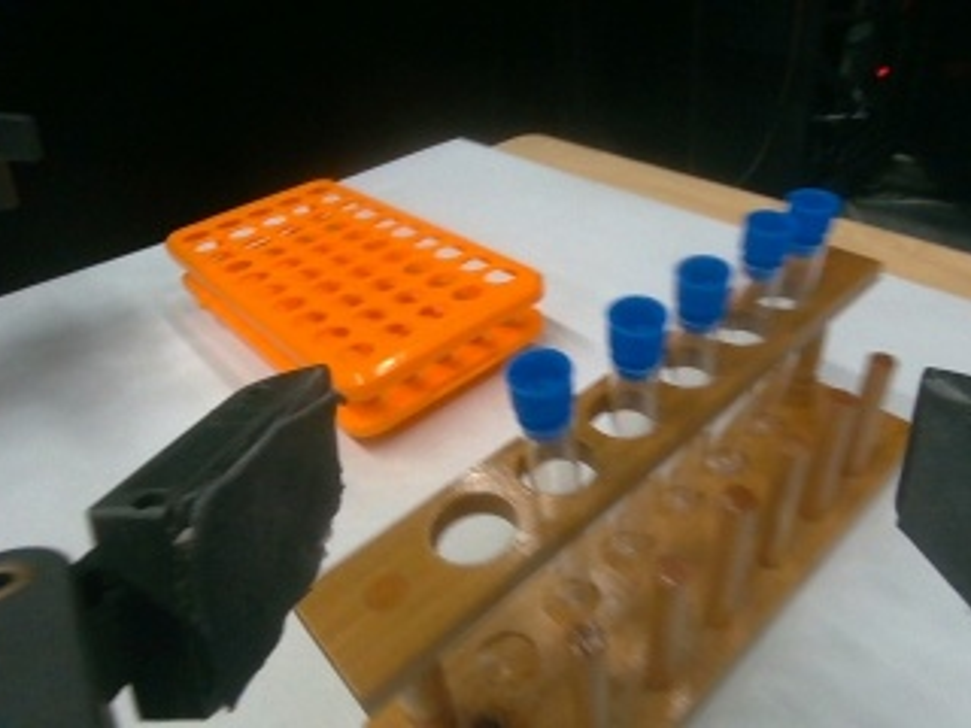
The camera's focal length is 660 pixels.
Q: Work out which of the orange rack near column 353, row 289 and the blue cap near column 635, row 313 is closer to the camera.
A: That's the blue cap.
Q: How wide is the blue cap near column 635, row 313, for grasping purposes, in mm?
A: Close to 13 mm.
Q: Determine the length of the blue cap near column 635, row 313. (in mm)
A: 22 mm or so.
